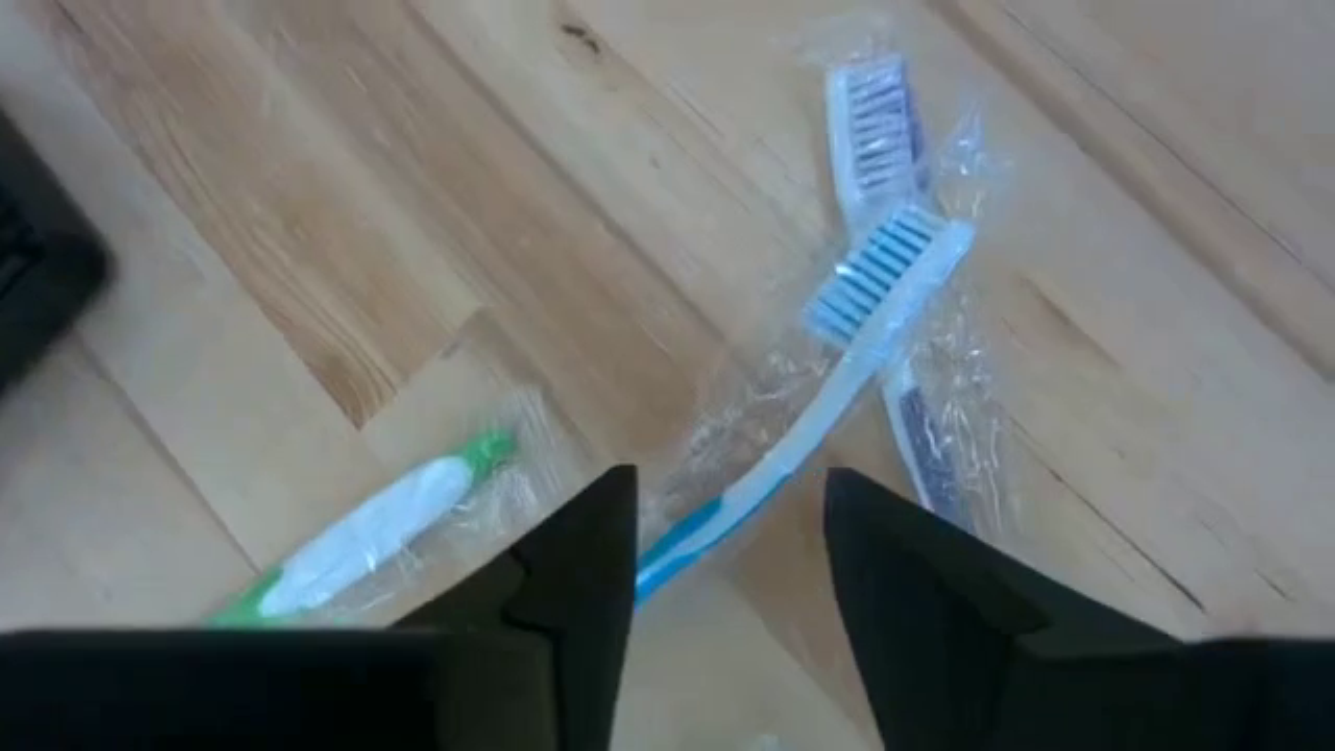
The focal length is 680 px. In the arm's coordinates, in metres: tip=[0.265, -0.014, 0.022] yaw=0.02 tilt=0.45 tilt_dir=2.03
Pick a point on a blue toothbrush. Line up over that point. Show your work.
Blue toothbrush: at (837, 397)
Spot straight below the gripper: (749, 474)
Offset right in the picture ≈ 0.018 m
Offset up in the picture ≈ 0.016 m
Picture right, in the arm's axes = (cos(yaw), sin(yaw)) = (cos(0.02), sin(0.02)) = (1.000, 0.020)
Picture up, in the arm's axes = (-sin(yaw), cos(yaw)) = (-0.020, 1.000)
Move = offset right · picture right + offset up · picture up = 0.018 · (1.000, 0.020) + 0.016 · (-0.020, 1.000) = (0.018, 0.016) m
Goal = tip + move = (0.265, -0.014) + (0.018, 0.016) = (0.283, 0.002) m
Length of the move = √(0.018² + 0.016²) = 0.024 m
Lined up already (within 0.02 m)? 0.024 ≥ 0.02, so no
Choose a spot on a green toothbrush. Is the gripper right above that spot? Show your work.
Green toothbrush: at (386, 530)
Spot straight below the gripper: (749, 474)
Offset right in the picture ≈ -0.082 m
Offset up in the picture ≈ -0.015 m
Picture right, in the arm's axes = (cos(yaw), sin(yaw)) = (cos(0.02), sin(0.02)) = (1.000, 0.020)
Picture up, in the arm's axes = (-sin(yaw), cos(yaw)) = (-0.020, 1.000)
Move = offset right · picture right + offset up · picture up = -0.082 · (1.000, 0.020) + (-0.015) · (-0.020, 1.000) = (-0.082, -0.017) m
Goal = tip + move = (0.265, -0.014) + (-0.082, -0.017) = (0.183, -0.031) m
Length of the move = √((-0.082)² + (-0.017)²) = 0.084 m
Lined up (within 0.02 m)? 0.084 ≥ 0.02, so no
